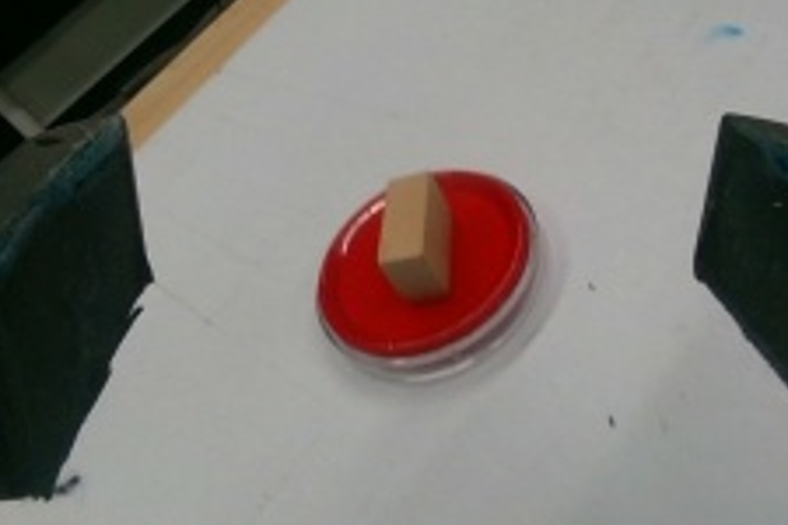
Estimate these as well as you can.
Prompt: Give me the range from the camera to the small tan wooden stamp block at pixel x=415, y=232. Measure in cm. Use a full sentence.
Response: In this image, the depth of the small tan wooden stamp block at pixel x=415, y=232 is roughly 23 centimetres.

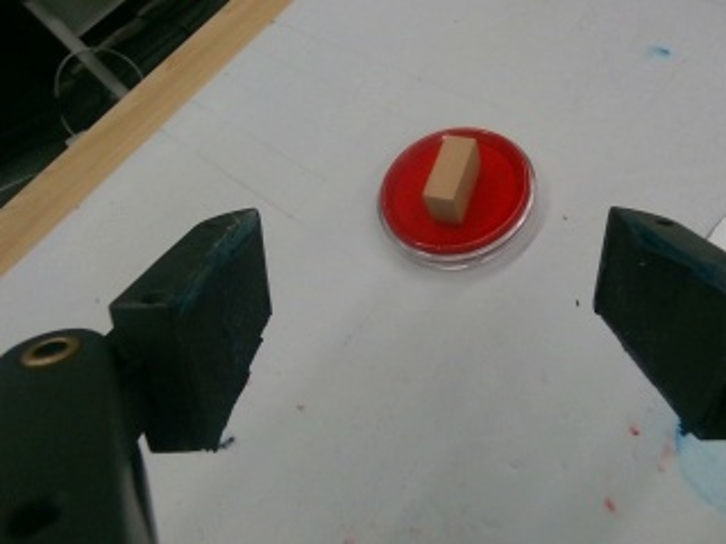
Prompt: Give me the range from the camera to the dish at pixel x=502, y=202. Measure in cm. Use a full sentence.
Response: In this image, the depth of the dish at pixel x=502, y=202 is roughly 24 centimetres.

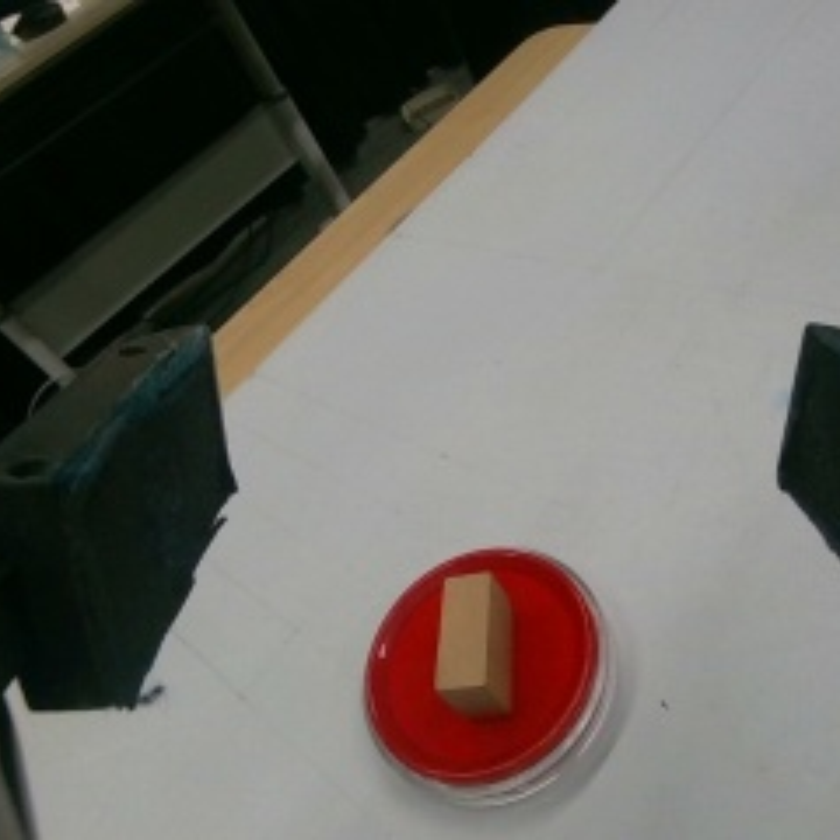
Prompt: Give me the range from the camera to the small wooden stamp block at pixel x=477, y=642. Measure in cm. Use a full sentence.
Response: In this image, the depth of the small wooden stamp block at pixel x=477, y=642 is roughly 21 centimetres.

